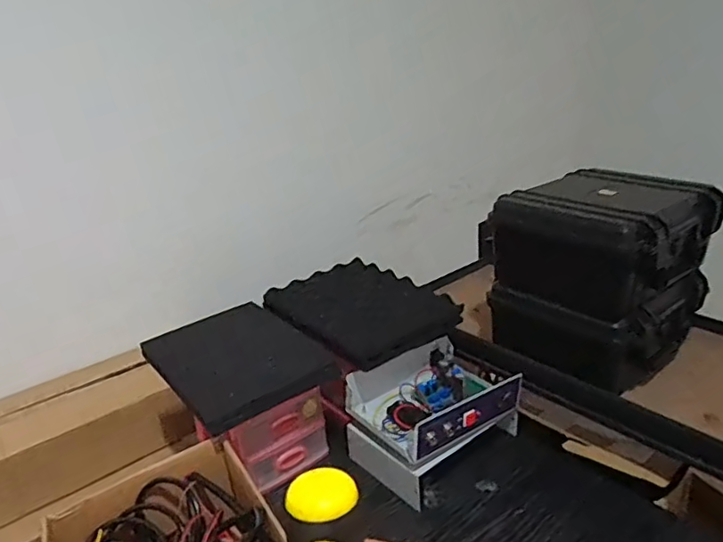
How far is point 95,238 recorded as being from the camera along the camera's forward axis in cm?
96.5

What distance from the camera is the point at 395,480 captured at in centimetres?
74.6

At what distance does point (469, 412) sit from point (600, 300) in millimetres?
228

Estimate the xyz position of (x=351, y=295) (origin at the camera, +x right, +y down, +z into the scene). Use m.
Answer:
(-0.015, 0.039, 0.888)

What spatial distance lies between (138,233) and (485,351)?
0.630 meters

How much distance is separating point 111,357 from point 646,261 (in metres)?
0.879

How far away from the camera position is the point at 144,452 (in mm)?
996

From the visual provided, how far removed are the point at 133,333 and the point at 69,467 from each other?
0.784 feet

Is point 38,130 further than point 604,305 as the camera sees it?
Yes

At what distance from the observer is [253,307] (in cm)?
90.3

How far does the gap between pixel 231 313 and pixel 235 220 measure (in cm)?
25.3

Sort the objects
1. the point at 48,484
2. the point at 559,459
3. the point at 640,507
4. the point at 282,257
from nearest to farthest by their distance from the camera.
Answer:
the point at 640,507, the point at 559,459, the point at 48,484, the point at 282,257

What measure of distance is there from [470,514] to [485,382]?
19.2 cm

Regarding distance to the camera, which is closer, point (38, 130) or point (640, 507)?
point (640, 507)

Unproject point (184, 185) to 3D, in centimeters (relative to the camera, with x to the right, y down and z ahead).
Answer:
(-32.3, -15.6, 103.6)

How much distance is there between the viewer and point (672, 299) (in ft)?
2.578

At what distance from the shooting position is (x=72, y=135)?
0.915 metres

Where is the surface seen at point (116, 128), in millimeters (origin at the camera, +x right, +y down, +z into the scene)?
(-413, -239, 952)

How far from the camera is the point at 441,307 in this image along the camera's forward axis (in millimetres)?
839

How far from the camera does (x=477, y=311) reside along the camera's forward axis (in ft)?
3.339

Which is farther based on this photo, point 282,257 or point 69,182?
point 282,257

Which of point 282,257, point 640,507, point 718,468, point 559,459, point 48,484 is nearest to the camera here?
point 718,468

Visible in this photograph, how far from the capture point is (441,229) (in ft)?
4.809
